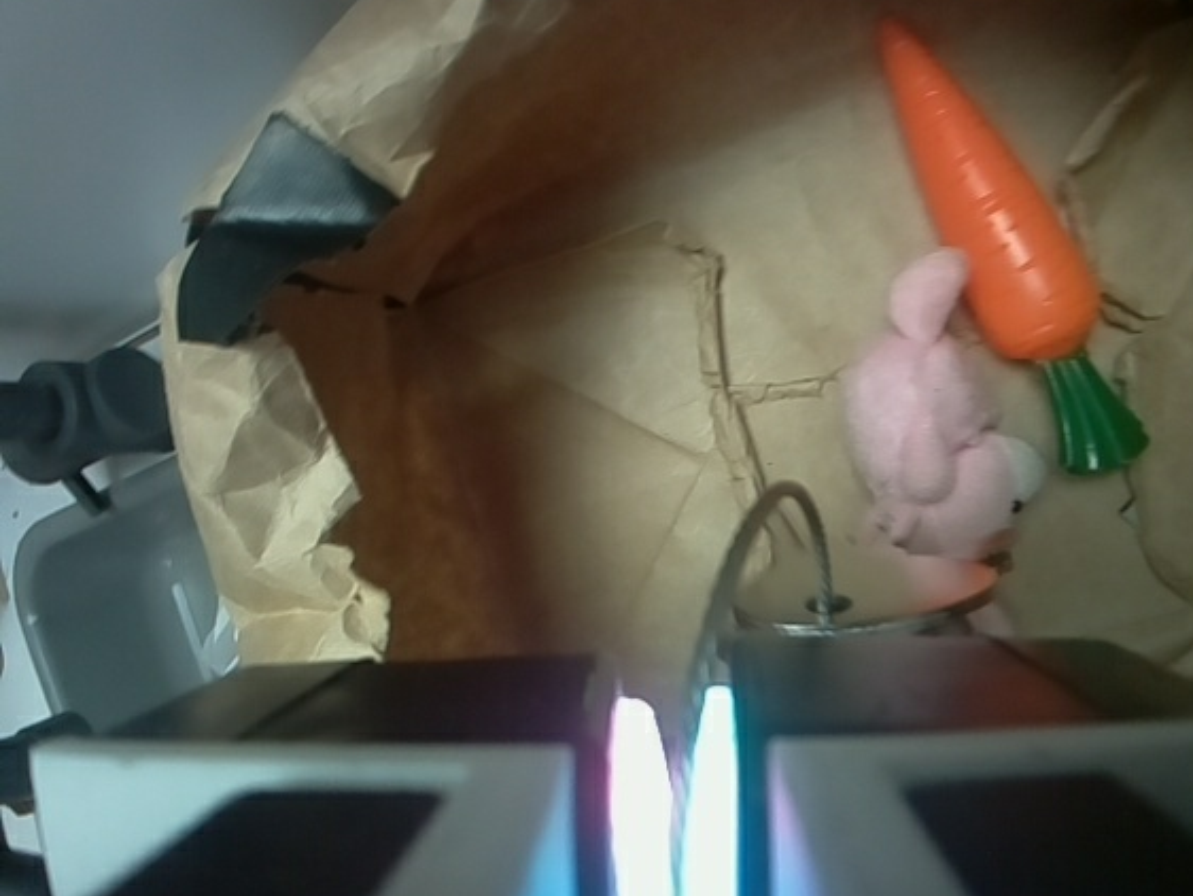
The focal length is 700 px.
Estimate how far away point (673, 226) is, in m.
0.204
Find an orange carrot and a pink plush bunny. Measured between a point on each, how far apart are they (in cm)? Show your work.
Orange carrot: pixel (1030, 285), depth ≈ 16.6 cm
Pink plush bunny: pixel (949, 485), depth ≈ 16.3 cm
Gap in the image plane ≈ 5.3 cm
Depth gap = 16.6 − 16.3 = 0.3 cm
Total distance = √(gap in the image plane² + depth gap²) = √(5.3² + 0.3²) = 5.3 cm
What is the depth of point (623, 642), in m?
0.215
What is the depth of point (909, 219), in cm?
19.1
